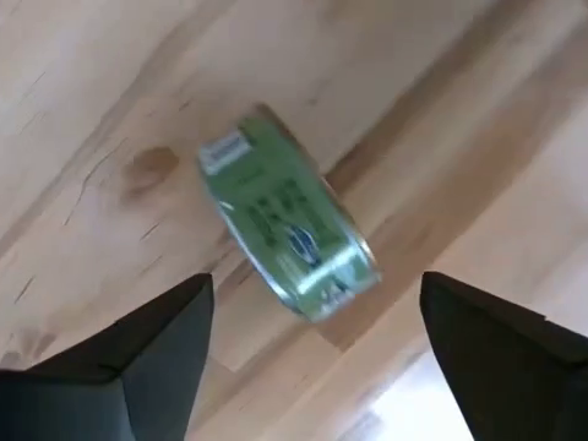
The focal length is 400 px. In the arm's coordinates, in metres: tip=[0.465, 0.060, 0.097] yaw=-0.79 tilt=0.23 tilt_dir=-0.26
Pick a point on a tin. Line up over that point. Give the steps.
Tin: at (289, 239)
Spot straight below the gripper: (306, 268)
Gap right in the picture ≈ -0.005 m
Gap up in the picture ≈ 0.009 m
Picture right, in the arm's axes = (cos(yaw), sin(yaw)) = (cos(-0.79), sin(-0.79)) = (0.704, -0.710)
Picture up, in the arm's axes = (-sin(yaw), cos(yaw)) = (0.710, 0.704)
Move = gap right · picture right + gap up · picture up = -0.005 · (0.704, -0.710) + 0.009 · (0.710, 0.704) = (0.003, 0.010) m
Target = tip + move = (0.465, 0.060) + (0.003, 0.010) = (0.468, 0.070) m
Length of the move = √(0.003² + 0.010²) = 0.010 m
Lined up to begin with (within 0.02 m)? 0.010 < 0.02, so yes
